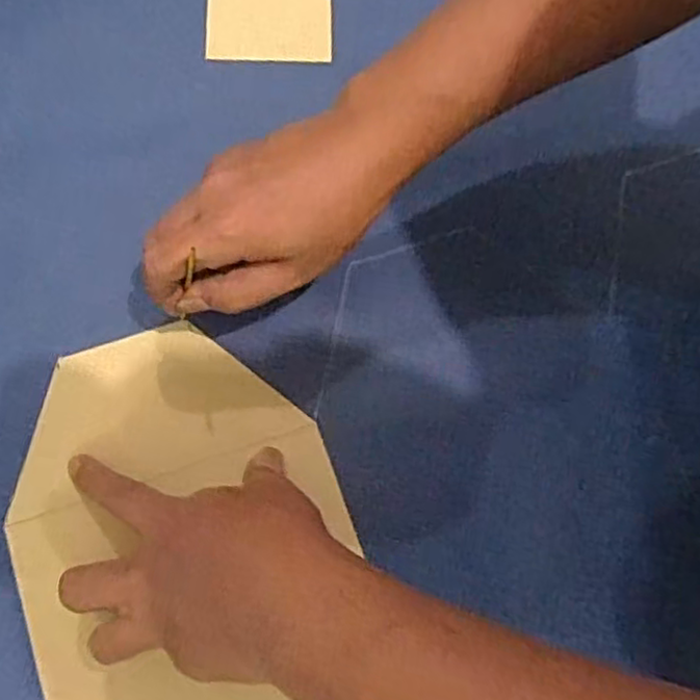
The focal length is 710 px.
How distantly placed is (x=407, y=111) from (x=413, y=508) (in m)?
0.21

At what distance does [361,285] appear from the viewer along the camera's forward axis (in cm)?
43.3

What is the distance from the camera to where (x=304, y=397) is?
0.41 meters

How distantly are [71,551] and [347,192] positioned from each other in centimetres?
23.4

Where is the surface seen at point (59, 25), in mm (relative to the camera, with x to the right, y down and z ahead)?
(-188, -211, 428)

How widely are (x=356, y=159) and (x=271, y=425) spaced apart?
15.7 cm

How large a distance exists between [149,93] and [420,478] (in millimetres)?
288

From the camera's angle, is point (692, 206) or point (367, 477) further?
point (692, 206)

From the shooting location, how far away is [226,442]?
398 millimetres

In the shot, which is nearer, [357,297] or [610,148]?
[357,297]

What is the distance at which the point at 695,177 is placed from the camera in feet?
1.58

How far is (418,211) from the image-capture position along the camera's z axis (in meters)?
0.45

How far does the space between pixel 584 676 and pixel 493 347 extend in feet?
0.75

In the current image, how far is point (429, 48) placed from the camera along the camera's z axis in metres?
0.33

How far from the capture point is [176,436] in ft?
1.29

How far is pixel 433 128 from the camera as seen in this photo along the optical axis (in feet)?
1.09

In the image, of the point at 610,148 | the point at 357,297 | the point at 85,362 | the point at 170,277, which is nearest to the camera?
the point at 170,277

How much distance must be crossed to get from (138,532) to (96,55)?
30.0cm

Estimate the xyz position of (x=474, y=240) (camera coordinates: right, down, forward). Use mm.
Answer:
(71, -67, 451)

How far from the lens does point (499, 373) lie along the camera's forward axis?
43.7cm

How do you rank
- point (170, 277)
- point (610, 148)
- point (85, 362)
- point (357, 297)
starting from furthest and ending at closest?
point (610, 148), point (357, 297), point (85, 362), point (170, 277)

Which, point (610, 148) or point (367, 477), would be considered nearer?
point (367, 477)

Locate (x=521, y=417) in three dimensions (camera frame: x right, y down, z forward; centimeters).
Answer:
(9.3, 3.7, 43.8)
